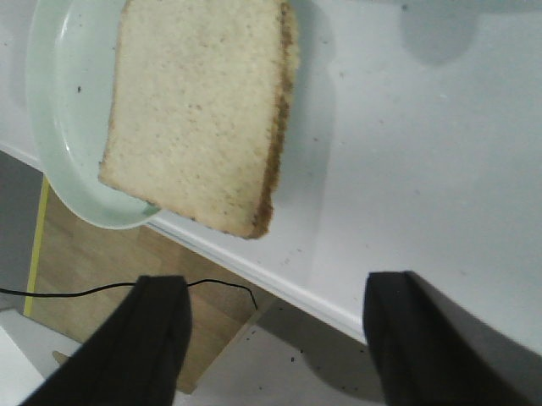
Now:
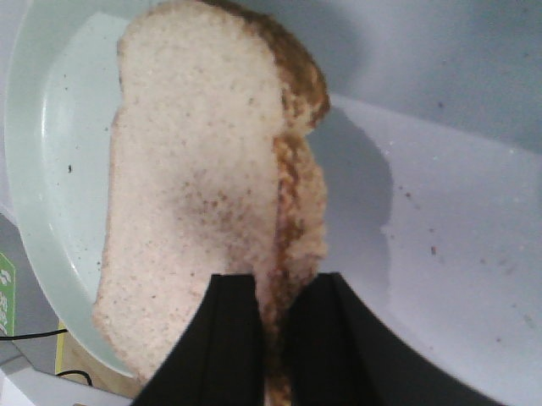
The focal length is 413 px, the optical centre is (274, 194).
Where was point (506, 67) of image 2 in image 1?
out of view
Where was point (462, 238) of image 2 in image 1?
[352, 61]
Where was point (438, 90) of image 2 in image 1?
out of view
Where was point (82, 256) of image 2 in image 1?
[90, 155]
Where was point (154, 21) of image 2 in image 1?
out of view
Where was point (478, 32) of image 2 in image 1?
out of view
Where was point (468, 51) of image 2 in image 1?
out of view
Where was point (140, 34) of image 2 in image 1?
out of view
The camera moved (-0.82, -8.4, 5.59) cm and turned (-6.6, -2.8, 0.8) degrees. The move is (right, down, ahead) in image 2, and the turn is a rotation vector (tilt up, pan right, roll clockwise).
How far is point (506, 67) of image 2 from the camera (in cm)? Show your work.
In image 1: out of view, so can't triangulate
Estimated depth ~ 9.2 cm
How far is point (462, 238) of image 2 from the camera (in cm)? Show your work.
In image 1: (352, 61)
Lens distortion: small
Corrected for the turn = (352, 61) rotated by (6.6, 2.8, -0.8) degrees = (375, 3)
Parallax in y = 3 - 238 = -235 px
Pixels from centre = 3 - 194 = -191 px
Depth = (focal length * move down - pixels from centre * move ahead) / parallax = (413 * (-8.4) - (-191) * 5.59) / (-235) = (-3469.2 - (-1067.69)) / (-235) = -2401.51 / (-235) = 10.2 cm
